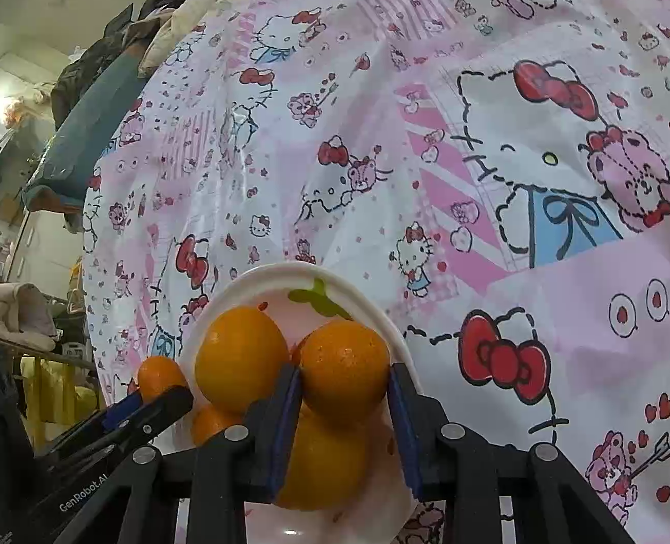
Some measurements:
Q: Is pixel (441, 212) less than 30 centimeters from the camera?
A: Yes
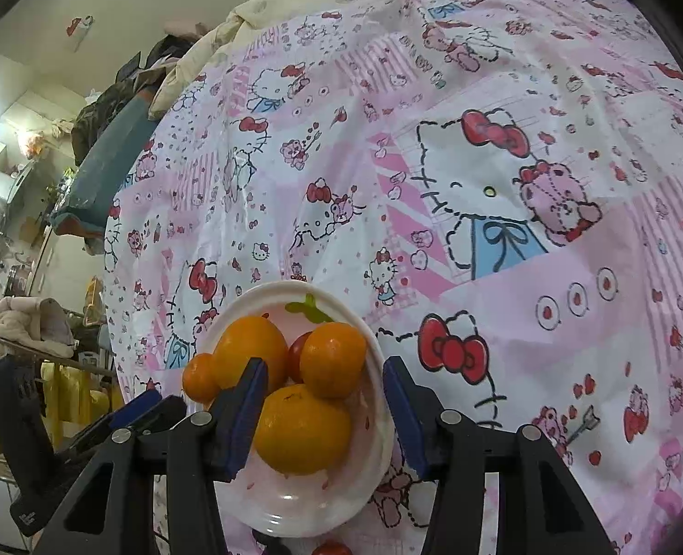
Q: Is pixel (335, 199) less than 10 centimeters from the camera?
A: No
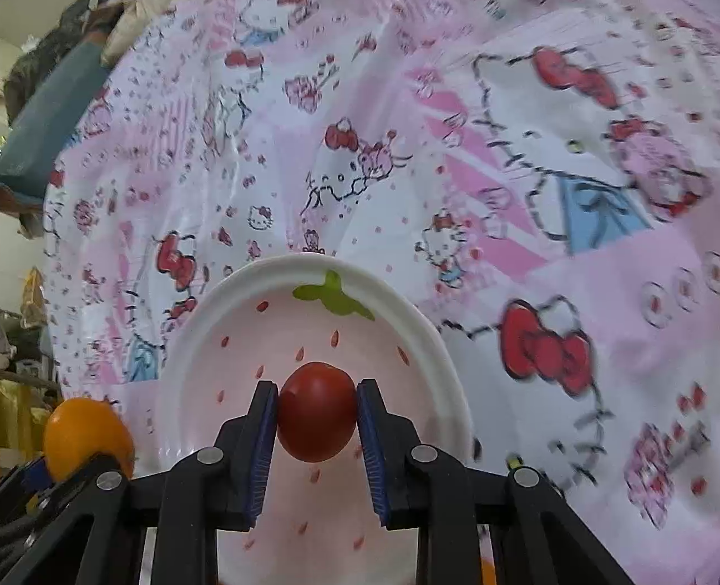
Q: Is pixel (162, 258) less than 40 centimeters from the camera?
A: Yes
